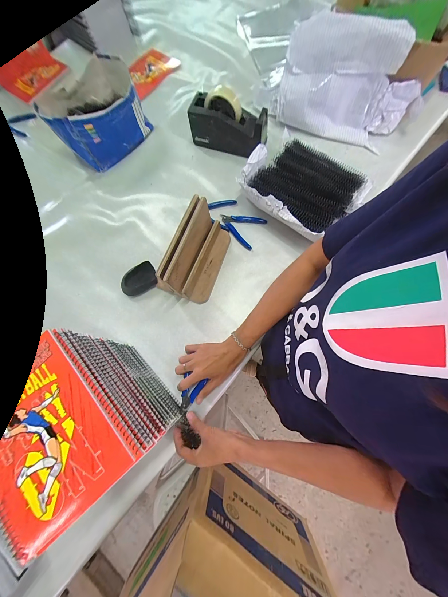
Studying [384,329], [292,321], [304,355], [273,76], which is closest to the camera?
[384,329]

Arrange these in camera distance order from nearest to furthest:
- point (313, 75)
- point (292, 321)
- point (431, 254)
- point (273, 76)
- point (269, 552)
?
1. point (431, 254)
2. point (292, 321)
3. point (269, 552)
4. point (313, 75)
5. point (273, 76)

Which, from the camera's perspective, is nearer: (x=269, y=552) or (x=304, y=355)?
(x=304, y=355)

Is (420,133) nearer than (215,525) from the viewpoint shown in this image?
No

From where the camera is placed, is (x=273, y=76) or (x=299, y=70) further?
(x=273, y=76)

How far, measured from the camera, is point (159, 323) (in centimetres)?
50.6

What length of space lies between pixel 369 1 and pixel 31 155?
0.991m

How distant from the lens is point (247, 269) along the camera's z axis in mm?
525

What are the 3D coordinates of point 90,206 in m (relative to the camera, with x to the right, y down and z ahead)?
(-0.350, -0.241, 0.556)

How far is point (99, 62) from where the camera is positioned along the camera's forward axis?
1.730 ft

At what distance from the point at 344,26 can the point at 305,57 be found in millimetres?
80

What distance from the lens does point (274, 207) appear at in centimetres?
47.1

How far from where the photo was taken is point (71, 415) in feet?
0.838

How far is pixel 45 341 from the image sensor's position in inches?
10.81

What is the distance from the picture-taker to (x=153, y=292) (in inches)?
20.46

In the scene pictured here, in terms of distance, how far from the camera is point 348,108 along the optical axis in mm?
532

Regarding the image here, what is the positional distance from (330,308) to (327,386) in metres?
0.090

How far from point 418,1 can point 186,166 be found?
2.264 feet

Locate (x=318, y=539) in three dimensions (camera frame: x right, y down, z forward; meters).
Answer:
(0.447, 1.142, 1.006)

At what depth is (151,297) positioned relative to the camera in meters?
0.517

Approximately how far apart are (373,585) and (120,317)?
1580mm

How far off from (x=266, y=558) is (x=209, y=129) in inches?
37.03

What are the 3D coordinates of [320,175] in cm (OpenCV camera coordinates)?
(24.0, -30.6, 52.8)
